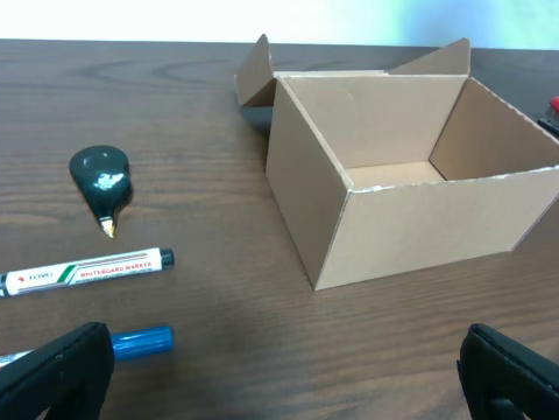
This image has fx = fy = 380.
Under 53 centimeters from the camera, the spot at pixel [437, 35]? Nope.
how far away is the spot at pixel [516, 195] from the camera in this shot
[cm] 27.3
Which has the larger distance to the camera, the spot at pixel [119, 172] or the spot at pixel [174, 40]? spot at pixel [174, 40]
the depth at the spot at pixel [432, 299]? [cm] 28.3
